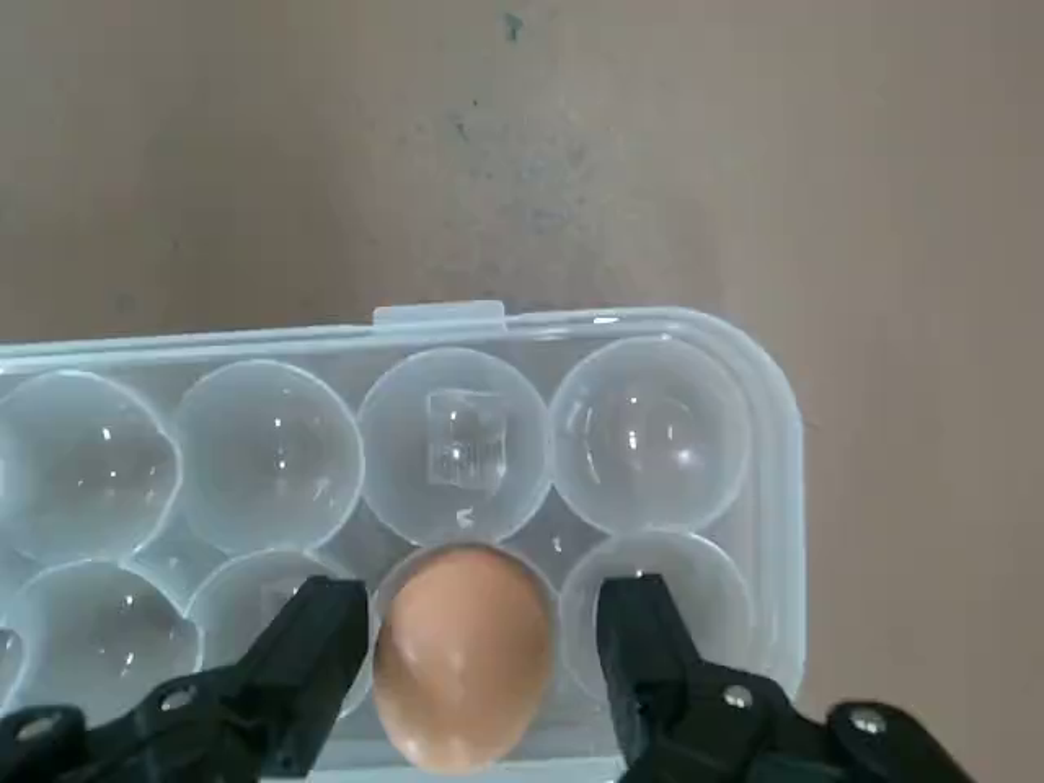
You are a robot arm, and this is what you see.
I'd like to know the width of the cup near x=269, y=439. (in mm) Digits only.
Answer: 46
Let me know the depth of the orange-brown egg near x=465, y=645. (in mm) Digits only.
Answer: 143
